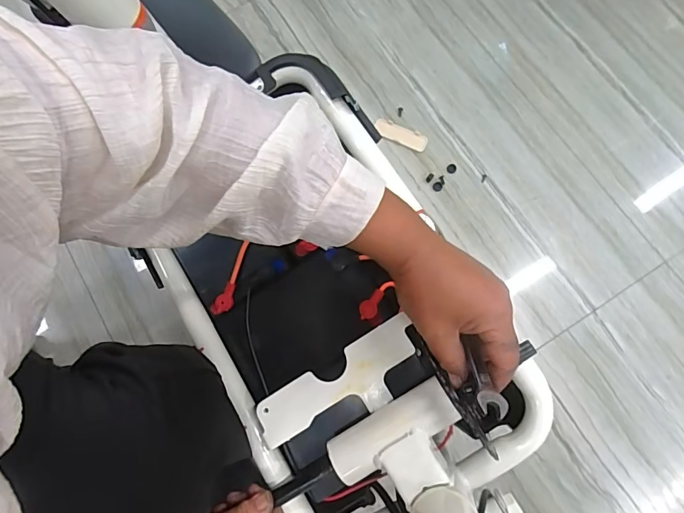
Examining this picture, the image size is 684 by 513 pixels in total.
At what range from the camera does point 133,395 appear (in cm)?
27.1

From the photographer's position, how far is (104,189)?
0.244 m

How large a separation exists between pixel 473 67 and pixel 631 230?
0.387m

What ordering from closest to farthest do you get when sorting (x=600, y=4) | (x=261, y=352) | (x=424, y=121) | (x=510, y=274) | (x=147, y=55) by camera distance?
(x=147, y=55) < (x=261, y=352) < (x=510, y=274) < (x=424, y=121) < (x=600, y=4)

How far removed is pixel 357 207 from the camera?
295 millimetres

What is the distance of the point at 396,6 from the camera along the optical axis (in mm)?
829

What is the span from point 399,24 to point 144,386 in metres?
0.775

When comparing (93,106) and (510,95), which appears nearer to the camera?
(93,106)

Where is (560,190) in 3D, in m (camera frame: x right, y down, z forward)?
(0.365, -0.111, 0.747)

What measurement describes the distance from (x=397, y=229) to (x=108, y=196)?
0.592 ft

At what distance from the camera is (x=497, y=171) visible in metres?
0.759

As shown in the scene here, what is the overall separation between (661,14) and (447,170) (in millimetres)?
535

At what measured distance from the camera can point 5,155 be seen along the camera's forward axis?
0.586 ft

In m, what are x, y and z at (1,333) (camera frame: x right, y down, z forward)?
(-0.144, 0.032, 0.185)

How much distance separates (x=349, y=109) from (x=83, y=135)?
28.5 centimetres

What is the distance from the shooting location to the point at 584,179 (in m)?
0.751

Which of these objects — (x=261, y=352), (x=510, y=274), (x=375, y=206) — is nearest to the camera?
(x=375, y=206)

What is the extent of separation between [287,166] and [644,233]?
0.691 meters

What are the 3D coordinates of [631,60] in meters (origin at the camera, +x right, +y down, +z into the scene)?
(0.528, -0.358, 0.819)

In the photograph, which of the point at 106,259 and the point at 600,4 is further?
the point at 600,4

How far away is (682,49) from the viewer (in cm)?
81.7

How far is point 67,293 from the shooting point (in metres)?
0.708

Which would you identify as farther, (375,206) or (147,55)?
(375,206)
